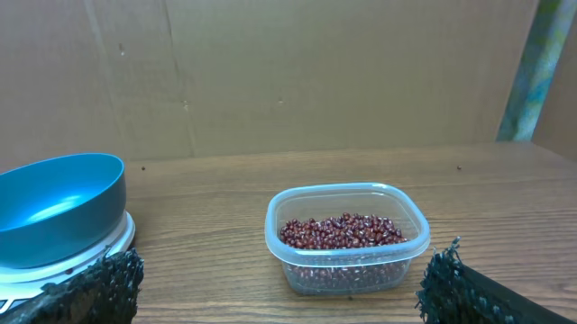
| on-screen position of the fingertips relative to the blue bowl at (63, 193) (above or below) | below |
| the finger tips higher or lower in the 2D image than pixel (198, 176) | lower |
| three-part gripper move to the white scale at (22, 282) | left by 27 centimetres, down by 17 centimetres, forward by 15 centimetres |
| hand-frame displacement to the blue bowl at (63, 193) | left by 31 centimetres, down by 14 centimetres, forward by 27 centimetres |
